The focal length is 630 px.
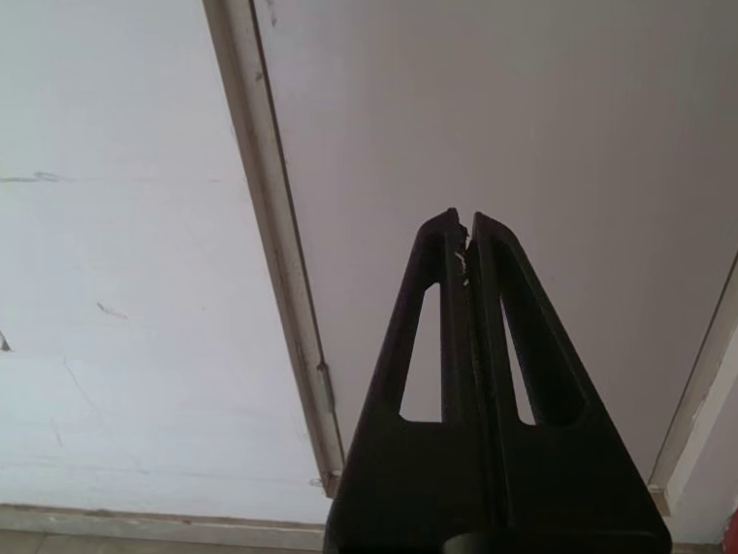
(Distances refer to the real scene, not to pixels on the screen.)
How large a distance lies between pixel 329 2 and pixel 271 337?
0.430 meters

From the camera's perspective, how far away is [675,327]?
2.527ft

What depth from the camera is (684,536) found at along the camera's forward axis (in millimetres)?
1037

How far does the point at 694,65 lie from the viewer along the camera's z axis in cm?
55.4

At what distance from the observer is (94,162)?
67.8cm

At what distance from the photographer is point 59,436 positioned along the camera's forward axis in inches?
41.70

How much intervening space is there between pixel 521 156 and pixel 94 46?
42.2 centimetres

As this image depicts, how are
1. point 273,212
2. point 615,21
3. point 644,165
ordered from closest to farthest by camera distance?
1. point 615,21
2. point 644,165
3. point 273,212

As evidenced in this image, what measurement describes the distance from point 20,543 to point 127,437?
1.477 feet

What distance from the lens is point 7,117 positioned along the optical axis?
0.655 metres

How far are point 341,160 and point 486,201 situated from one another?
0.532ft

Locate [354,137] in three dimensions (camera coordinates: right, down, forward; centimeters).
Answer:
(-1.4, -14.6, 65.3)

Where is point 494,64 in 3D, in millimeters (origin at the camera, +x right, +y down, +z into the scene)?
(118, -200, 580)

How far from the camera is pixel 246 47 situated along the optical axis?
1.979 feet

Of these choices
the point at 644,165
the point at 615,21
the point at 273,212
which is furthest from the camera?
the point at 273,212

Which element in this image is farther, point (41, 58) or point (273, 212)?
point (273, 212)

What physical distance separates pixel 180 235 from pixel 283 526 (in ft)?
2.189

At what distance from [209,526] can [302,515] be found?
0.594 feet

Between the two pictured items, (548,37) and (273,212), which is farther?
(273,212)

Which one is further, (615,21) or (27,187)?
(27,187)

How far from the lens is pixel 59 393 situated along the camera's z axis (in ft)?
3.203

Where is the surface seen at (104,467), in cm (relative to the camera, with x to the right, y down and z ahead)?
(-45.0, 32.4, 111.0)

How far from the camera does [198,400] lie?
37.02 inches
